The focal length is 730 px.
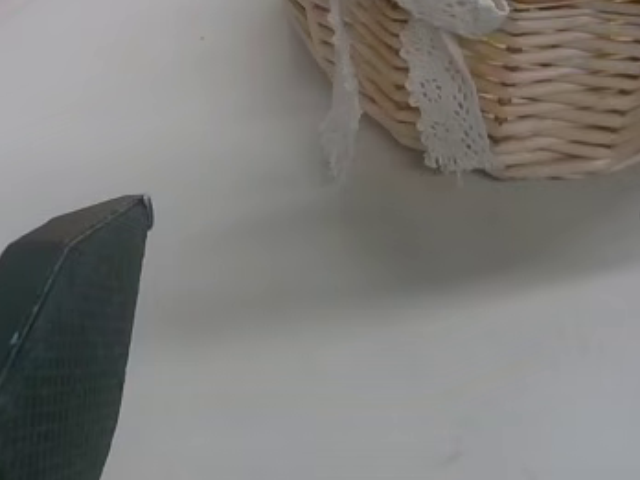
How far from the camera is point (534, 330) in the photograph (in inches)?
9.08

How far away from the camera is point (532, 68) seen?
0.200 meters

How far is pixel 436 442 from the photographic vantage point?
0.219 meters

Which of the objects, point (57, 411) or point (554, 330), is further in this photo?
point (554, 330)

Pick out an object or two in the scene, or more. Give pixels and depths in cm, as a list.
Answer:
- basket (609, 70): 19.8 cm

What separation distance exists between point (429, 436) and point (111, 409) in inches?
6.02

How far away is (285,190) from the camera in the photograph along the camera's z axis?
26.2cm

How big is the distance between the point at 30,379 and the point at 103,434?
0.062 feet

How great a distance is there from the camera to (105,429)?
8.1cm

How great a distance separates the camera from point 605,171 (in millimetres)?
239

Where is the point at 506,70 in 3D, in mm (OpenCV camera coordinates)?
(52, -47, 200)

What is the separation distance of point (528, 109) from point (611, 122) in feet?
0.092

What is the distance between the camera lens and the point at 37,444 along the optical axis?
0.064 m

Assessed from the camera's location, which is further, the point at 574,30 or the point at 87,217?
the point at 574,30

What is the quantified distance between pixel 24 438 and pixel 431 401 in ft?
0.576

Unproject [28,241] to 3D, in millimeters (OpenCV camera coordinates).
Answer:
(-31, 0, 76)

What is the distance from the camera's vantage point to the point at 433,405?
0.224m

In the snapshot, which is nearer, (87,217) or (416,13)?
(87,217)
